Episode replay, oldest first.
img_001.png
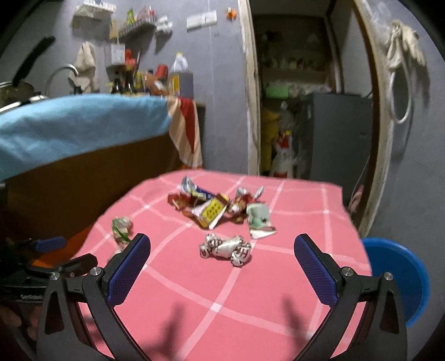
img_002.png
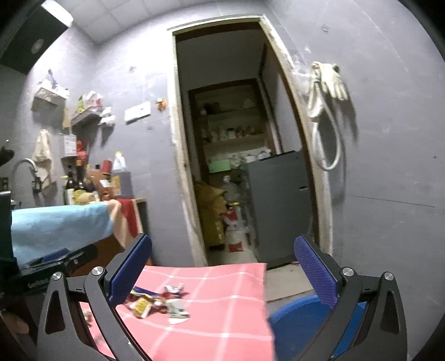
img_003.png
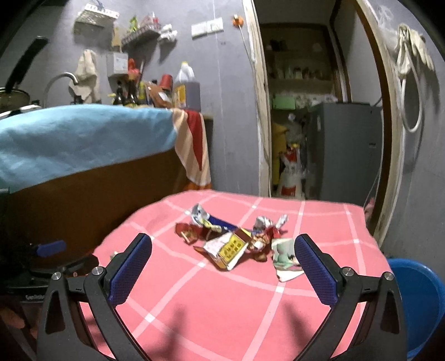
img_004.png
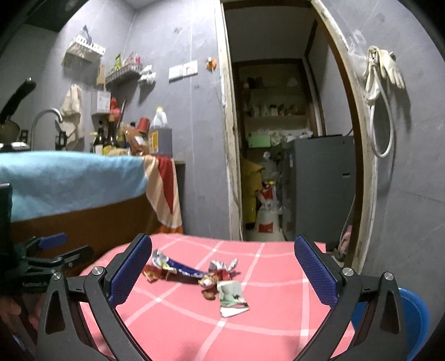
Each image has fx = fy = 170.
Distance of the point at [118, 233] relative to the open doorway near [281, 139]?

1837 mm

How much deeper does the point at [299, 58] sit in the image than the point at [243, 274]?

1312 mm

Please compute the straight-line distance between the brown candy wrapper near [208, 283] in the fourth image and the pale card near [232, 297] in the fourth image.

42 mm

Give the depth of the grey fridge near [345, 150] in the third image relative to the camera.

869 mm

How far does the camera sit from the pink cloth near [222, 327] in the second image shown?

211 mm

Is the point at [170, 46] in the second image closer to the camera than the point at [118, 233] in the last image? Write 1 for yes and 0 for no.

0

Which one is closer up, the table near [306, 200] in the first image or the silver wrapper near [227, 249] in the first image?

The silver wrapper

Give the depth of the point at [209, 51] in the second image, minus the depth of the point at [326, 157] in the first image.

409 mm

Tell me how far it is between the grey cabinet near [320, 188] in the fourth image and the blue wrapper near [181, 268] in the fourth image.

1041 mm

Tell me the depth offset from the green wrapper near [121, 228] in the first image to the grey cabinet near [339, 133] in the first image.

675 mm

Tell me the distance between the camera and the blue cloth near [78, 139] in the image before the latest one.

204 mm

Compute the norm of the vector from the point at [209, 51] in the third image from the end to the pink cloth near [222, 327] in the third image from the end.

2032 mm

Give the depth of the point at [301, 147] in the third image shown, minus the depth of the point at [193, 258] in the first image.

1321 mm

